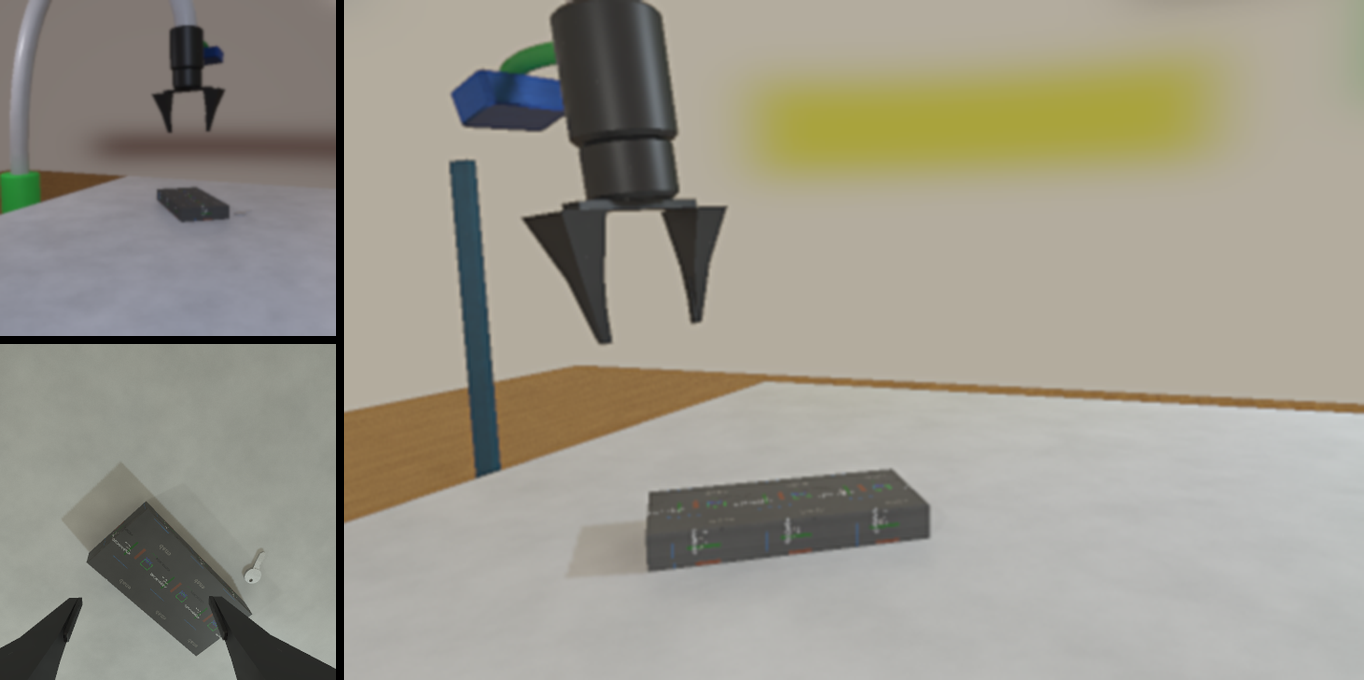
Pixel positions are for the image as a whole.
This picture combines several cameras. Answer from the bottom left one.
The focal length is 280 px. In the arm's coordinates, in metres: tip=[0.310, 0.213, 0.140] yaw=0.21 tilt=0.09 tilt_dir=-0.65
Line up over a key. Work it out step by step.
Key: pixel (255, 570)
Where the gripper would land: (138, 529)
Offset right in the image ≈ 0.127 m
Offset up in the image ≈ -0.060 m
Image right, in the arm's axes = (cos(yaw), sin(yaw)) = (cos(0.21), sin(0.21)) = (0.978, 0.208)
Image up, in the arm's axes = (-sin(yaw), cos(yaw)) = (-0.208, 0.978)
Move = offset right · image right + offset up · image up = 0.127 · (0.978, 0.208) + (-0.060) · (-0.208, 0.978) = (0.137, -0.032) m
Goal = tip + move = (0.310, 0.213) + (0.137, -0.032) = (0.447, 0.181) m
Distance to move = √(0.137² + (-0.032)²) = 0.141 m
Lined up before the move (within 0.02 m)? 0.141 ≥ 0.02, so no
